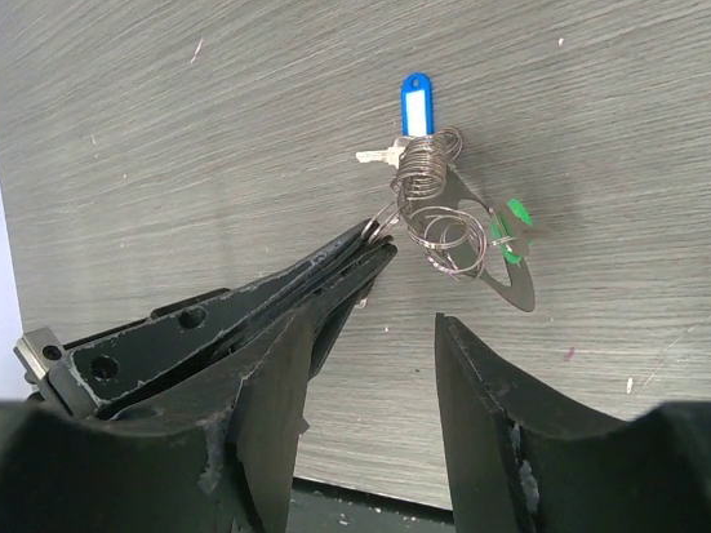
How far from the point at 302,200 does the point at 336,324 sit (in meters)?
0.183

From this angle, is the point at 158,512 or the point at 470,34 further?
the point at 470,34

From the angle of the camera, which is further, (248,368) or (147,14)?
(147,14)

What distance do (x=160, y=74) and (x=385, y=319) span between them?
0.314 m

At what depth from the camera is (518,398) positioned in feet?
0.273

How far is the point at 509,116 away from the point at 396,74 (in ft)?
0.274

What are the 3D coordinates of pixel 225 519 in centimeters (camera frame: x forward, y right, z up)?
(7.2, -1.8, -3.6)

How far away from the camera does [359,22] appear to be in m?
0.342

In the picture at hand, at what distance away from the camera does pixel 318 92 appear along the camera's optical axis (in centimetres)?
36.9

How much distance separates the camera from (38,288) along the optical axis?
25.86 inches

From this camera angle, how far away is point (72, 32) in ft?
1.793

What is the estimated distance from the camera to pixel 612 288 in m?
0.269

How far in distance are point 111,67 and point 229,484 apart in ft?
1.792

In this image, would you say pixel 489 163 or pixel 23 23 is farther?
pixel 23 23

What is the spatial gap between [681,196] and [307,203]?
0.806ft

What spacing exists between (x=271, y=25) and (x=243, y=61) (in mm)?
39

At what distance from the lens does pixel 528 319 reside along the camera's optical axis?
29.8 centimetres

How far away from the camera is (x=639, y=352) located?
0.867ft

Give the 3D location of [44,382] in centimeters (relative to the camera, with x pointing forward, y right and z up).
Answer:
(16.4, -9.8, -3.7)

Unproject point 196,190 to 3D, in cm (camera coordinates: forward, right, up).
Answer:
(45.8, -14.1, 6.8)

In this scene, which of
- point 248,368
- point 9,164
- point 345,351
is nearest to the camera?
point 248,368

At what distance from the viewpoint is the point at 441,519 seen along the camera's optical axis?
13.75 inches

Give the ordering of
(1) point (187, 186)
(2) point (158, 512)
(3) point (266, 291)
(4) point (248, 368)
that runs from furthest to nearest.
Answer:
(1) point (187, 186) → (3) point (266, 291) → (4) point (248, 368) → (2) point (158, 512)
